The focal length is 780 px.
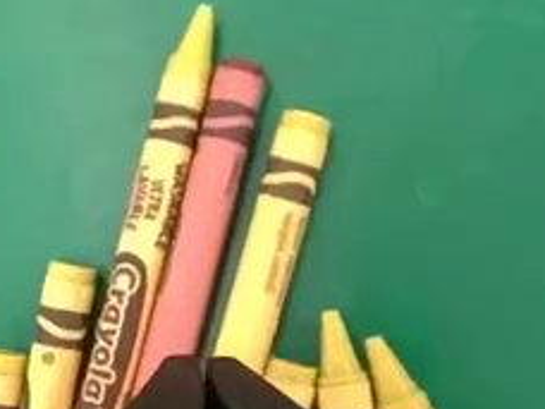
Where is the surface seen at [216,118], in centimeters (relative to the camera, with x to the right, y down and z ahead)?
(-1.0, -1.4, 13.1)

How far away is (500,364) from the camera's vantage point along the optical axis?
132mm

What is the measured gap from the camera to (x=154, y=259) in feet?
0.416

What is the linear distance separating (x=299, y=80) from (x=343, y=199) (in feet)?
0.074

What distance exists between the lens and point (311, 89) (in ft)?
0.461

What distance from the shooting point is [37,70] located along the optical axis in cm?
14.7

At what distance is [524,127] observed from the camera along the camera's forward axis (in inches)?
5.49

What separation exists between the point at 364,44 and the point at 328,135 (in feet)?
0.057

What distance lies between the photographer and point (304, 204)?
0.429 ft

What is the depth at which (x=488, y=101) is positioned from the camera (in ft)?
0.460

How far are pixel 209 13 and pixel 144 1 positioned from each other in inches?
0.62

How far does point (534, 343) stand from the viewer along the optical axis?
0.132 m

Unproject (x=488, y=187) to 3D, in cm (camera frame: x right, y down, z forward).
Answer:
(3.5, -0.2, 13.8)
